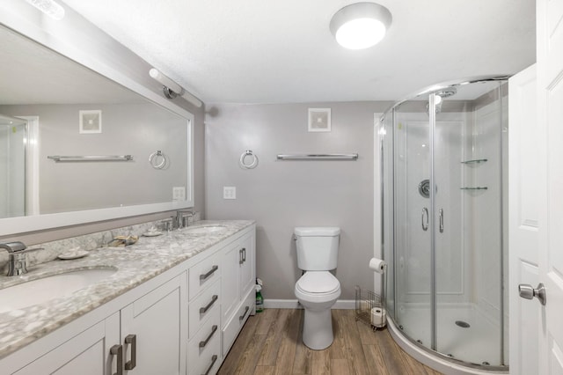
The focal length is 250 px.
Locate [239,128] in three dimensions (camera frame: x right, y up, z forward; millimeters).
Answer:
(-430, 602, 2570)

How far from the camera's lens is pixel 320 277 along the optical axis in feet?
6.82

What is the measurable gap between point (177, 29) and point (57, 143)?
86 cm

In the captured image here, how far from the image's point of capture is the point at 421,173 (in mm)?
2057

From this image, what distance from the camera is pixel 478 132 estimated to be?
6.55 ft

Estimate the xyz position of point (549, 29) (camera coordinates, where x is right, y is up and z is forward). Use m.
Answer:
(0.80, 0.47, 0.75)

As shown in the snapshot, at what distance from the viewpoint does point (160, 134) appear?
76.0 inches

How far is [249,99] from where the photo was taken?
2.45 metres

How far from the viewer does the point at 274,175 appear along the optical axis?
254 cm

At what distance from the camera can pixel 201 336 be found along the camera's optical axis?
135cm

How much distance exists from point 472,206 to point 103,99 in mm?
2752

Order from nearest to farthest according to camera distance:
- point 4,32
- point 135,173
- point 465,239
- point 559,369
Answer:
1. point 559,369
2. point 4,32
3. point 135,173
4. point 465,239

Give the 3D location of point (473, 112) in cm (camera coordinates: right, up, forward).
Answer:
(153, 60, 198)

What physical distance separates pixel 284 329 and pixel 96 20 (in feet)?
8.04

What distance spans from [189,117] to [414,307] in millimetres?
2529

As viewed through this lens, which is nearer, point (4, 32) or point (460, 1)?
point (4, 32)

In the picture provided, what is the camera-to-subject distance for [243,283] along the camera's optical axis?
208cm

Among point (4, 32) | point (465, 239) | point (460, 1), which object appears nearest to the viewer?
point (4, 32)

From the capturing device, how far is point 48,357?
23.0 inches

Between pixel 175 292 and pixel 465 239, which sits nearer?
pixel 175 292

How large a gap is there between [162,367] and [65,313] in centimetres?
57

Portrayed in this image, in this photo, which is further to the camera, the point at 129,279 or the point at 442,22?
the point at 442,22

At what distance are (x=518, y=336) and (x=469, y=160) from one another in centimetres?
131
